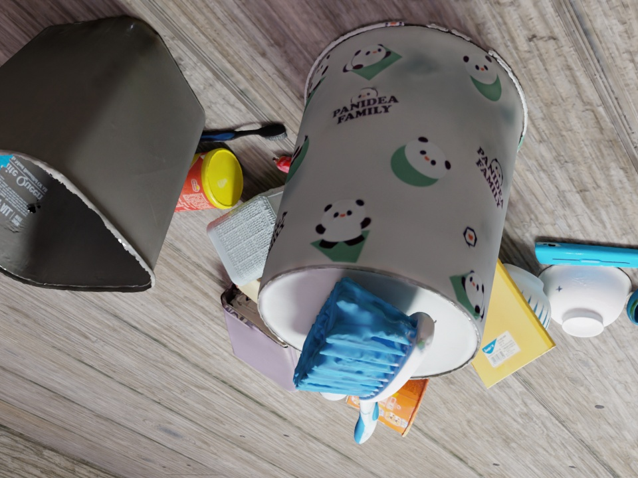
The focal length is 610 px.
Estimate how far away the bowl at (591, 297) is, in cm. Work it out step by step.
Endpoints: (543, 287), (631, 287)
True size ≈ 11.3 cm
Apparent size = 631 - 543 = 88 px
Depth = focal length * true size / apparent size = 610 * 11.3 / 88 = 78.3 cm
